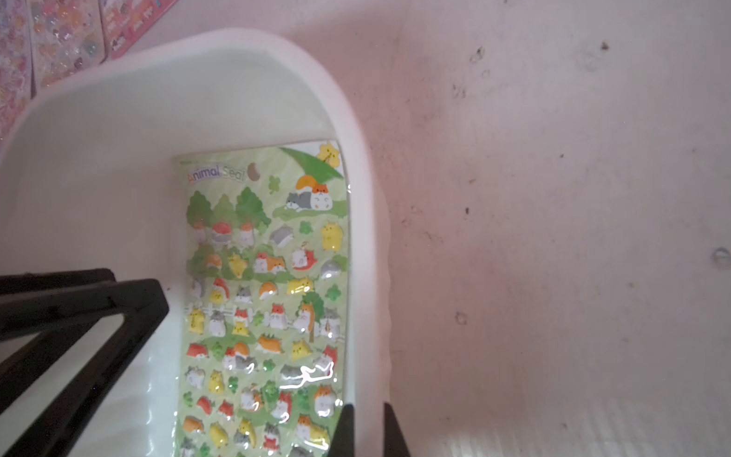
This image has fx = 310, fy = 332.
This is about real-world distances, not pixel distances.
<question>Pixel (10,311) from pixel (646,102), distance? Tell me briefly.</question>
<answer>The straight-line distance between pixel (10,311) and pixel (646,102) is 0.208 m.</answer>
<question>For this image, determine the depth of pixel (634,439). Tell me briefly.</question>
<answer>The image puts pixel (634,439) at a depth of 0.098 m.</answer>
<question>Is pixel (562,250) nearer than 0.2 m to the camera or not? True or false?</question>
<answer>True</answer>
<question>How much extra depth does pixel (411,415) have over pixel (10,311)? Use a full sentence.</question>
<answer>Compared with pixel (10,311), pixel (411,415) is farther from the lens by 0.037 m.</answer>
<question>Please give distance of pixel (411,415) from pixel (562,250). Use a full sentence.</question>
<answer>Measured point to point, pixel (411,415) and pixel (562,250) are 0.084 m apart.</answer>
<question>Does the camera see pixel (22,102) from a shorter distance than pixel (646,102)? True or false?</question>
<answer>False</answer>
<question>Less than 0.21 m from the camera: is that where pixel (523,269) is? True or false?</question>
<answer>True</answer>
